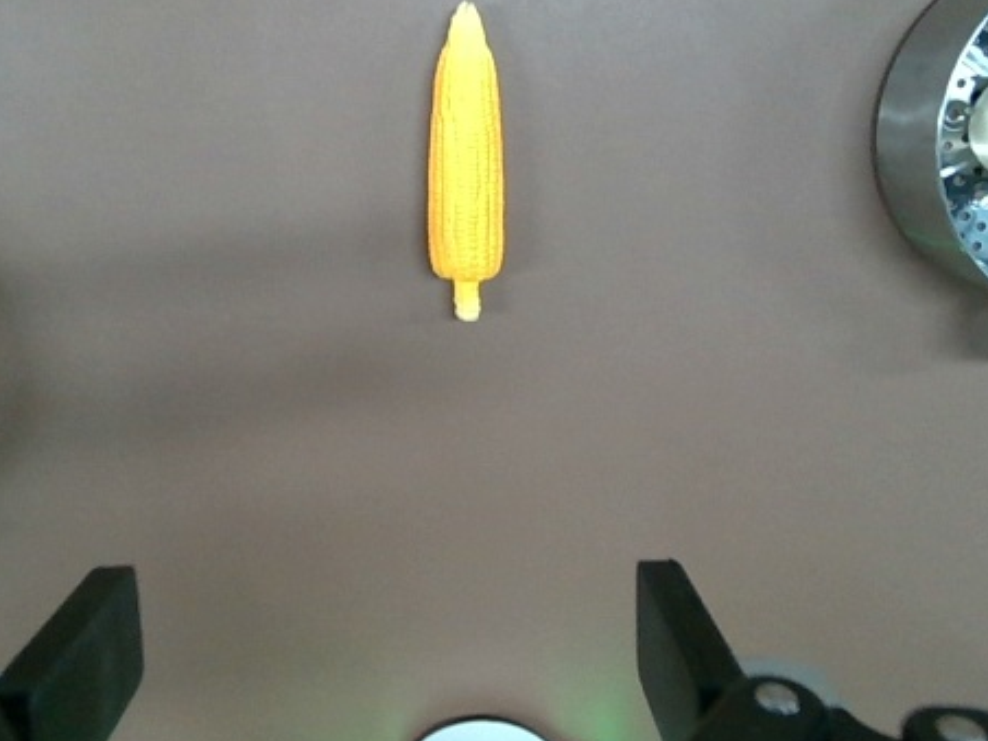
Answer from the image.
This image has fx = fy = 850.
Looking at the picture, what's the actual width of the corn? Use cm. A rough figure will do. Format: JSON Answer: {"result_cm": 5}
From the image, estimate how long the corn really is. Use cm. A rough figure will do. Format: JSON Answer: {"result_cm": 21}
